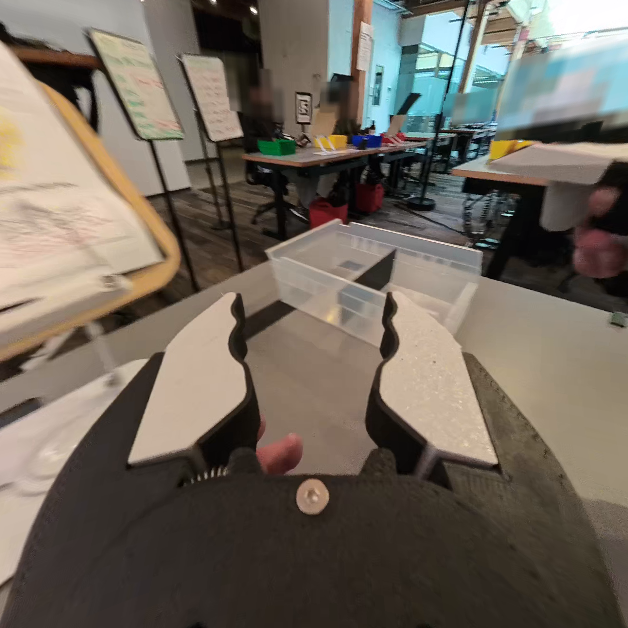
- Give the depth of the grey table at (530, 367) relative to the camera. [centimeters] Format: JSON
- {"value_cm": 36.4}
- Give the depth of the point at (337, 239) relative to the camera. [centimeters] Format: JSON
- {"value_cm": 57.2}
- Give the depth of the point at (104, 41) relative to the camera. [centimeters] Format: JSON
- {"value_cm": 92.7}
- Give the depth of the point at (587, 207) relative to the camera. [centimeters] Format: JSON
- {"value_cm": 18.9}
